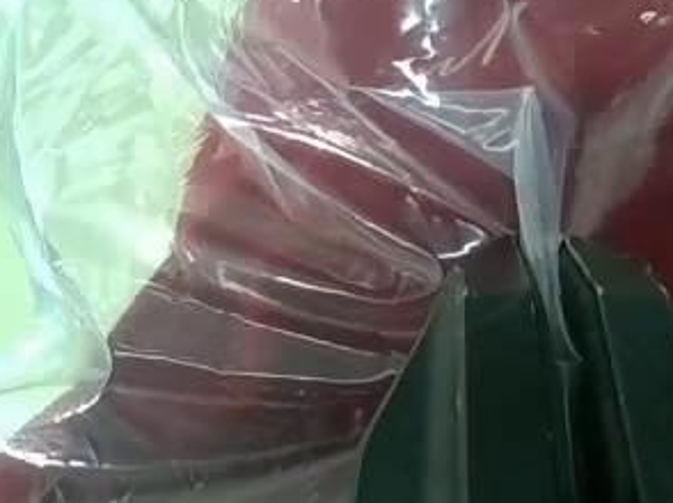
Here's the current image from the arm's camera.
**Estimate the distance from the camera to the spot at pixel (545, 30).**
Roughly 10.7 centimetres.

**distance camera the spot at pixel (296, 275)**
Roughly 11.8 centimetres.

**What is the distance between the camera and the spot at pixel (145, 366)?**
Roughly 12.3 centimetres.

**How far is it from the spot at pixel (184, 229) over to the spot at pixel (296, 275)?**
Roughly 1.9 centimetres.

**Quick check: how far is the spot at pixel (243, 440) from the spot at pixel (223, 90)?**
Roughly 4.8 centimetres.

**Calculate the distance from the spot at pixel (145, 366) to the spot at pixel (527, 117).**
Roughly 5.9 centimetres.

